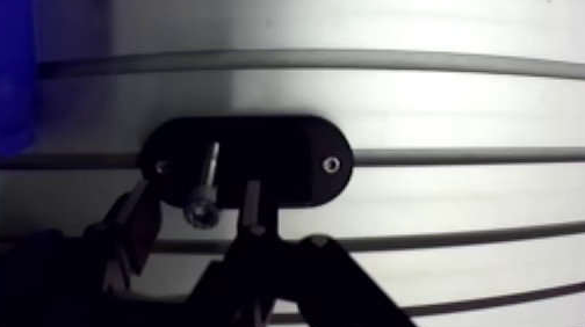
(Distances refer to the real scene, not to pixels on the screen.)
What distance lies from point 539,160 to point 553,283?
0.093 meters

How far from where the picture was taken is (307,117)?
0.698ft

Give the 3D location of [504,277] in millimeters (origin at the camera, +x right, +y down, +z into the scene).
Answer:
(135, 73, 254)

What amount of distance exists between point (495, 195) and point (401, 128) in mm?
72

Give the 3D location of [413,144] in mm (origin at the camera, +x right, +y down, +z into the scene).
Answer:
(62, -10, 223)

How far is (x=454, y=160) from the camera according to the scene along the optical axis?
23.3 centimetres

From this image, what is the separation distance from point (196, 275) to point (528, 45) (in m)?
0.224

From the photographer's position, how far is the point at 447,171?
0.752 feet

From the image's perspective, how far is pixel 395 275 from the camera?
0.814 ft

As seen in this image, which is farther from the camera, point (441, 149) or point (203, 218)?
point (441, 149)

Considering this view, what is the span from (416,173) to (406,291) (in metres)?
0.075

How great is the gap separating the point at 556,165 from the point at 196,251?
0.709ft

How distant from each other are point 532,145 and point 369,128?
3.87 inches

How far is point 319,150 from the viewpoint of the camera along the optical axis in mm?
210

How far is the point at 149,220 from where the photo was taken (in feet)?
0.532

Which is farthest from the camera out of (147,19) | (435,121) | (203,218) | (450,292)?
(450,292)

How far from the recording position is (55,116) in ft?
0.694

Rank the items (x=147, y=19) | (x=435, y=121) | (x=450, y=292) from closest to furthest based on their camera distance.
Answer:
1. (x=147, y=19)
2. (x=435, y=121)
3. (x=450, y=292)

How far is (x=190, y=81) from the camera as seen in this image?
21.0 centimetres

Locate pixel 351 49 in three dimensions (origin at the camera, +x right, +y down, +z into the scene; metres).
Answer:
(0.028, -0.055, 0.207)

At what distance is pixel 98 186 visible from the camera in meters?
0.225

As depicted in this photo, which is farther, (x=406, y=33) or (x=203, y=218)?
(x=406, y=33)

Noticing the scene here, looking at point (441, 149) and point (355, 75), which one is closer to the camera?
point (355, 75)
